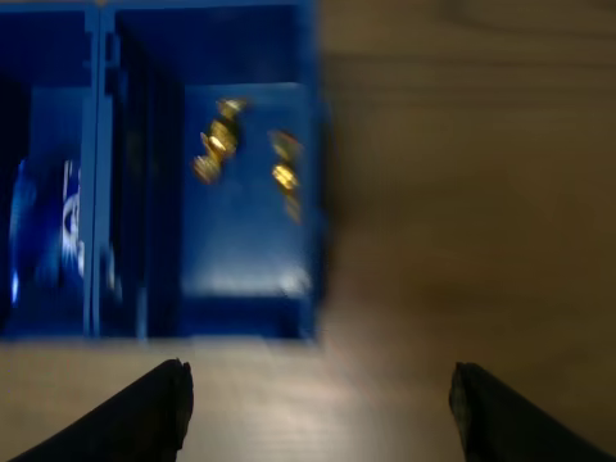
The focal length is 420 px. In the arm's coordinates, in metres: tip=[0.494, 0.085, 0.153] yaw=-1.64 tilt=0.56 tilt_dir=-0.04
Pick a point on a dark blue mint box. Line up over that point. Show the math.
Dark blue mint box: pixel (22, 184)
Spot straight below the gripper: (333, 300)
Gap right in the image ≈ -0.175 m
Gap up in the image ≈ 0.063 m
Image right, in the arm's axes = (cos(yaw), sin(yaw)) = (cos(-1.64), sin(-1.64)) = (-0.069, -0.998)
Image up, in the arm's axes = (-sin(yaw), cos(yaw)) = (0.998, -0.069)
Move = gap right × image right + gap up × image up = -0.175 × (-0.069, -0.998) + 0.063 × (0.998, -0.069) = (0.075, 0.170) m
Target = tip + move = (0.494, 0.085) + (0.075, 0.170) = (0.569, 0.255) m
Distance to move = √(0.075² + 0.170²) = 0.186 m
Already lined up (within 0.02 m)? 0.186 ≥ 0.02, so no
